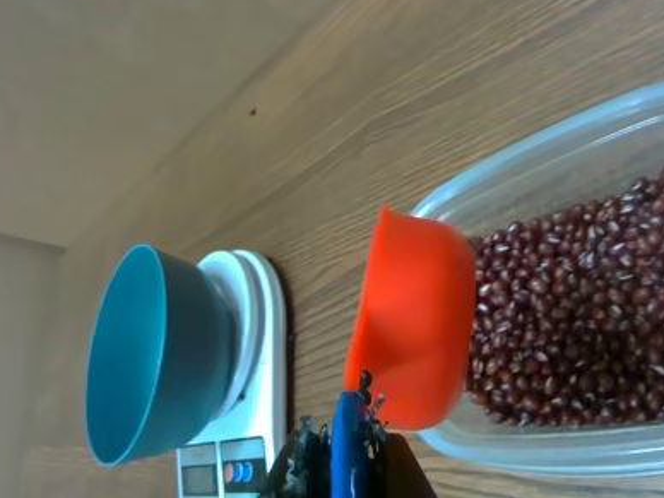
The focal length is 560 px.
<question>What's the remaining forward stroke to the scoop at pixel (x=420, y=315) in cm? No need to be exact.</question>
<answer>5 cm</answer>
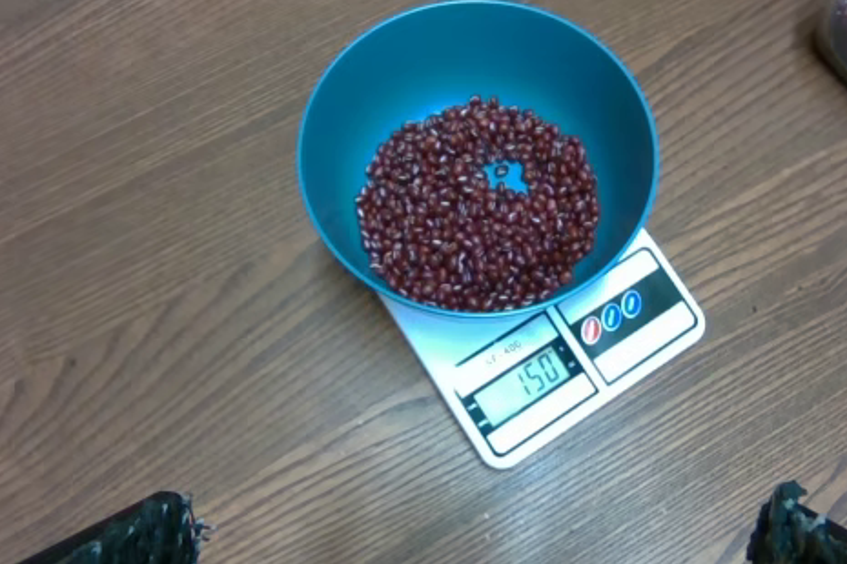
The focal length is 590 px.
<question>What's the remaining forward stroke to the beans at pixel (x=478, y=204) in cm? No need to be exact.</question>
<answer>25 cm</answer>
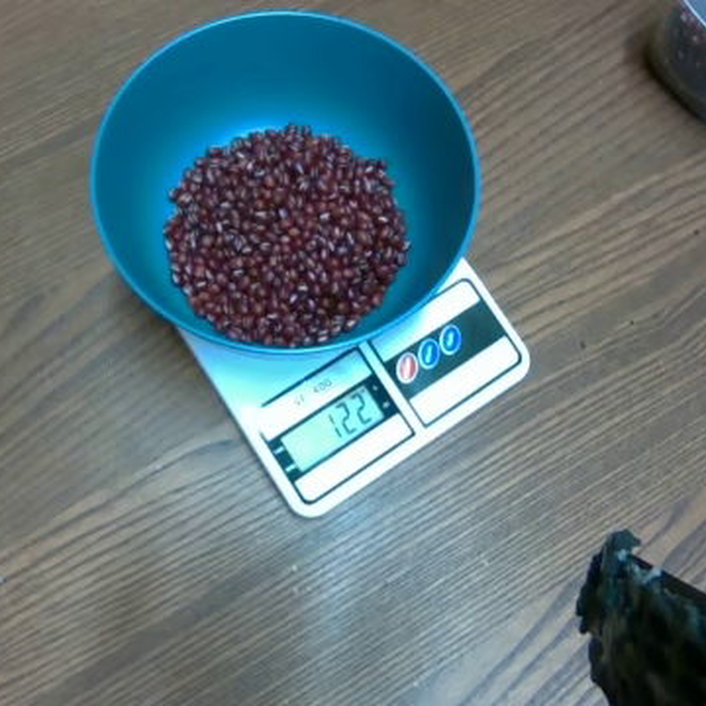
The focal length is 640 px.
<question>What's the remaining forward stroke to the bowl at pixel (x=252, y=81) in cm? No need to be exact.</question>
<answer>28 cm</answer>
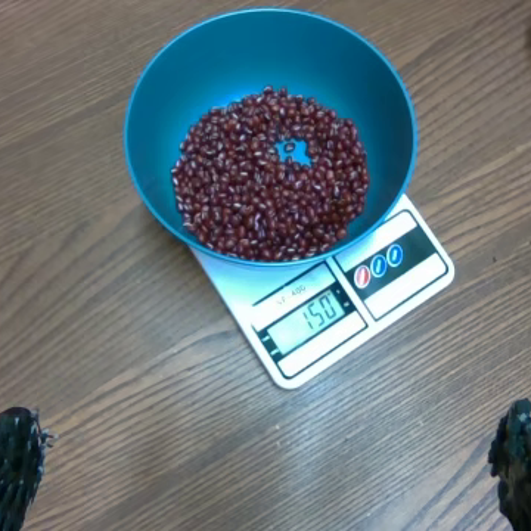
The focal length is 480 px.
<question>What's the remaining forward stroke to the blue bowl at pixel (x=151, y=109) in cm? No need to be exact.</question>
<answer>24 cm</answer>
